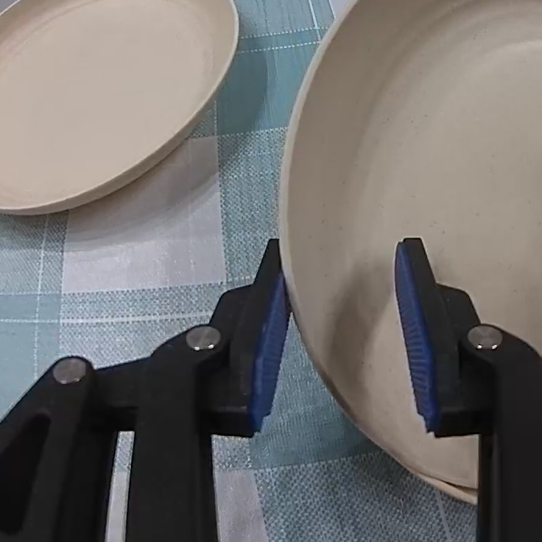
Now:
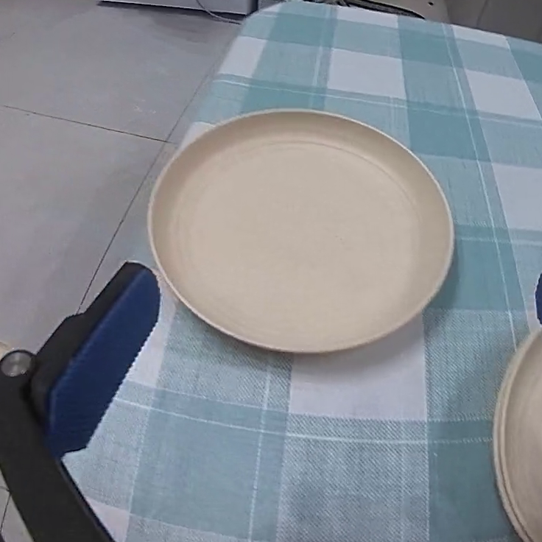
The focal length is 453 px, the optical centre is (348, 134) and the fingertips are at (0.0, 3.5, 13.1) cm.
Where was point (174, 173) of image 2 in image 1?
out of view
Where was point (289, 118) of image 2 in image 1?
out of view
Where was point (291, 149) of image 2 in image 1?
[82, 10]
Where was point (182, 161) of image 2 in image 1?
out of view
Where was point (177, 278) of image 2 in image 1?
out of view
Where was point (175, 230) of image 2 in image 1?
out of view
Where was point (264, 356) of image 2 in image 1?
[40, 226]
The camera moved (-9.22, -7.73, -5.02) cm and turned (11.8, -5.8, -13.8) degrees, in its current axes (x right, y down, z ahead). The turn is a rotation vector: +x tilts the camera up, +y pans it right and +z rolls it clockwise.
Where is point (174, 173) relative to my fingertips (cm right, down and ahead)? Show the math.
Match in image 1: out of view, so can't triangulate
Depth ≈ 29.3 cm
Right of the camera ≈ -11.9 cm
Down from the camera ≈ 2.6 cm
From the fingertips = (right, down, depth) − fingertips = (-11.9, 2.6, 29.3) − (0.0, 3.5, 13.1) = (-11.9, -0.9, 16.2) cm
Between the fingers? no
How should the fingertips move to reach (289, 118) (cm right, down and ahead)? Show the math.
Match in image 1: out of view, so can't triangulate
Depth ≈ 35.2 cm
Right of the camera = (x − centre x) × depth ÷ focal length = (289 − 348) × 35.2 ÷ 453 = -4.6 cm
Down from the camera = (y − centre y) × depth ÷ focal length = (118 − 134) × 35.2 ÷ 453 = -1.2 cm
From the fingertips = (right, down, depth) − fingertips = (-4.6, -1.2, 35.2) − (0.0, 3.5, 13.1) = (-4.6, -4.7, 22.1) cm
Between the fingers? no
